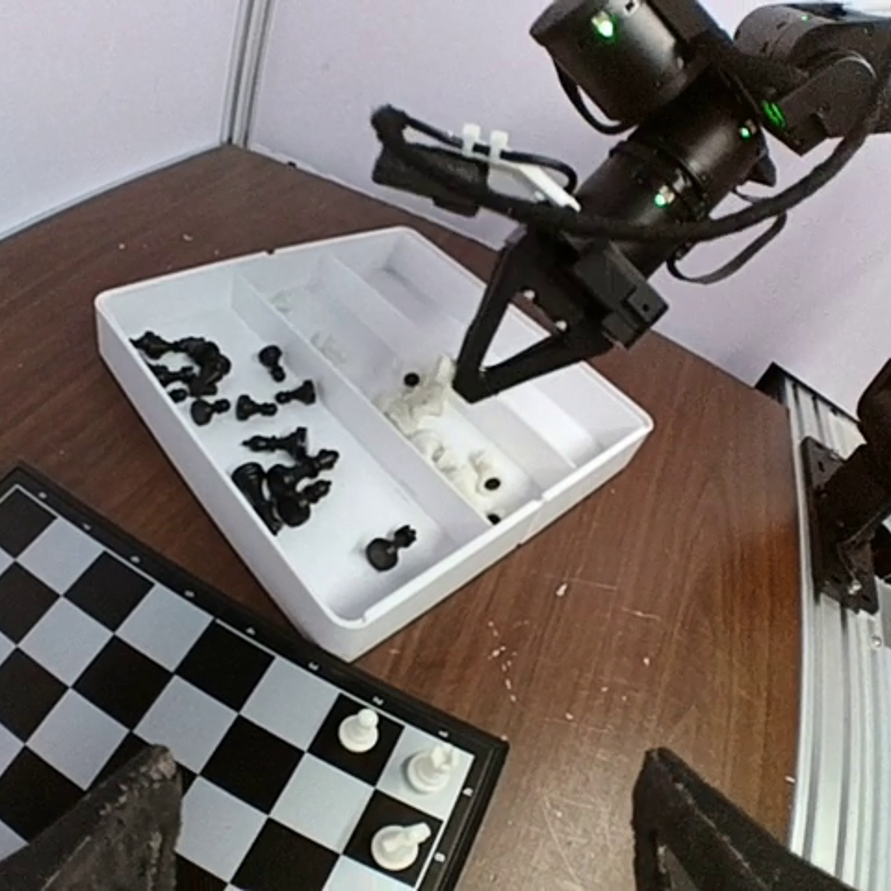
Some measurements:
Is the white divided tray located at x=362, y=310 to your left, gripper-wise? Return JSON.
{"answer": true}
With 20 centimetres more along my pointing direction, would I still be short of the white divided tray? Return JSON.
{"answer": true}
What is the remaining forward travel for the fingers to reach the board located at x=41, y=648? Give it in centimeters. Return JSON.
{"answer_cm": 11.1}
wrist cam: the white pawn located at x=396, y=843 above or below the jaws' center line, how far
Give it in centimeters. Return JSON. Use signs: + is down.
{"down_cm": 12.3}
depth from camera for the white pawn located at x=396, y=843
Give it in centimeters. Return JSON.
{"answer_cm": 20.0}
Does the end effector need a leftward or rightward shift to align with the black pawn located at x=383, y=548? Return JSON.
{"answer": "left"}
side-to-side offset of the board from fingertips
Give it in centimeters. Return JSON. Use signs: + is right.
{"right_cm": -15.6}
